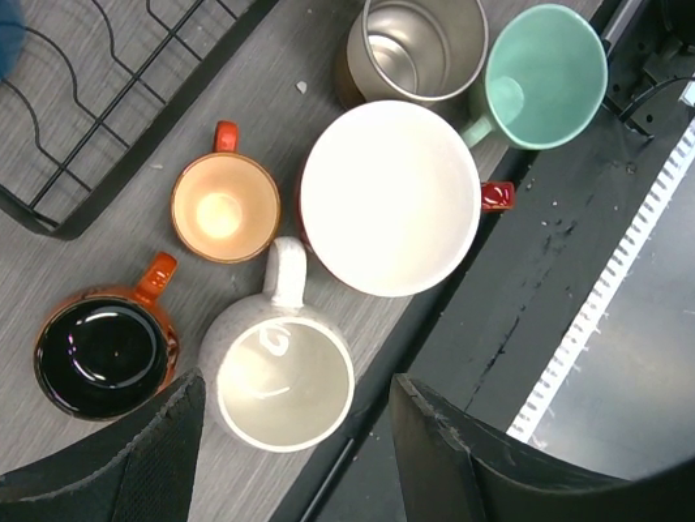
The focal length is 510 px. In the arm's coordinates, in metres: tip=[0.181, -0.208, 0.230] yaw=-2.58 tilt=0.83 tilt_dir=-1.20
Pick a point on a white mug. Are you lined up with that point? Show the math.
White mug: pixel (275, 364)
Going straight down, the gripper lands at: (253, 334)
Gap right in the picture ≈ 0.023 m
Gap up in the picture ≈ -0.029 m
Picture right, in the arm's axes = (cos(yaw), sin(yaw)) = (cos(-2.58), sin(-2.58)) = (-0.846, -0.533)
Picture up, in the arm's axes = (-sin(yaw), cos(yaw)) = (0.533, -0.846)
Move = gap right · picture right + gap up · picture up = 0.023 · (-0.846, -0.533) + (-0.029) · (0.533, -0.846) = (-0.035, 0.012) m
Goal = tip + move = (0.181, -0.208) + (-0.035, 0.012) = (0.146, -0.196) m
Distance to move = √((-0.035)² + 0.012²) = 0.037 m
Lined up (within 0.02 m)? 0.037 ≥ 0.02, so no
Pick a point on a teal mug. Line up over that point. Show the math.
Teal mug: pixel (541, 85)
Going straight down, the gripper lands at: (253, 334)
Gap right in the picture ≈ 0.222 m
Gap up in the picture ≈ 0.176 m
Picture right, in the arm's axes = (cos(yaw), sin(yaw)) = (cos(-2.58), sin(-2.58)) = (-0.846, -0.533)
Picture up, in the arm's axes = (-sin(yaw), cos(yaw)) = (0.533, -0.846)
Move = gap right · picture right + gap up · picture up = 0.222 · (-0.846, -0.533) + 0.176 · (0.533, -0.846) = (-0.094, -0.267) m
Goal = tip + move = (0.181, -0.208) + (-0.094, -0.267) = (0.087, -0.475) m
Distance to move = √((-0.094)² + (-0.267)²) = 0.283 m
Lined up before the move (within 0.02 m)? 0.283 ≥ 0.02, so no
